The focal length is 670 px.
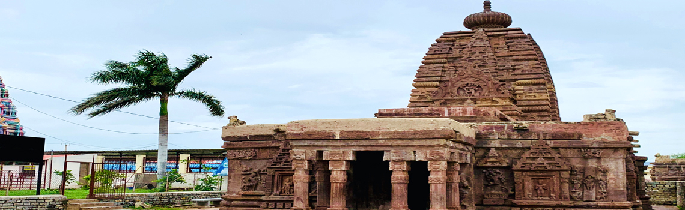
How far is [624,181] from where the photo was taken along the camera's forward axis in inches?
591

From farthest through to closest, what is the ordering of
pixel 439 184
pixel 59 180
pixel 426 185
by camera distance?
pixel 59 180 → pixel 426 185 → pixel 439 184

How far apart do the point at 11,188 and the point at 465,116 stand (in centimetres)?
1867

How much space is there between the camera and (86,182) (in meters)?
31.7

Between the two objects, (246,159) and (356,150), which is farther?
(246,159)

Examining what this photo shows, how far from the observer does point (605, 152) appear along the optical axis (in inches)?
599

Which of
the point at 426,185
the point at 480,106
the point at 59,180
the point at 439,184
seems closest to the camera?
the point at 439,184

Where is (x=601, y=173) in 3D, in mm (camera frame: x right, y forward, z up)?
(5841, 15172, -1550)

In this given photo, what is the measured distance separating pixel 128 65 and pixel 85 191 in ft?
18.6

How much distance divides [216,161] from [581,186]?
117 ft

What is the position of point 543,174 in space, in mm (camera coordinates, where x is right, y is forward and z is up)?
(4621, 15484, -1596)

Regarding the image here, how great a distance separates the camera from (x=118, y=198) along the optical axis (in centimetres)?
2378

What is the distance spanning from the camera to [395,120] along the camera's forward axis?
13531 mm

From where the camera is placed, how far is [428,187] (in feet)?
51.4

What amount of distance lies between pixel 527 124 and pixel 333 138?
5009mm

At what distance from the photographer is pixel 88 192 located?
26969 mm

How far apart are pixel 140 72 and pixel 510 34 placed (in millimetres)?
15442

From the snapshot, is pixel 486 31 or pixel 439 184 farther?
pixel 486 31

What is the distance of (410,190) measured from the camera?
52.0 feet

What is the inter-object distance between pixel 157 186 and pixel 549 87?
17866 mm

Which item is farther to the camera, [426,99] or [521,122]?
[426,99]

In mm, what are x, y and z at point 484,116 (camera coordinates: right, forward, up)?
(3716, 17688, -308)

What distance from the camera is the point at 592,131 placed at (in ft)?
50.6
